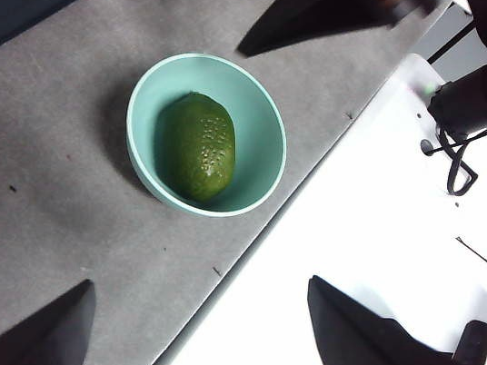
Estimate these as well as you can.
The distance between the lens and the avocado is 283 millimeters.
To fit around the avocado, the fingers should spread 50 millimeters.
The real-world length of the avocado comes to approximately 81 millimeters.
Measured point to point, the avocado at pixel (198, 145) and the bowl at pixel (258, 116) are 68 millimeters apart.
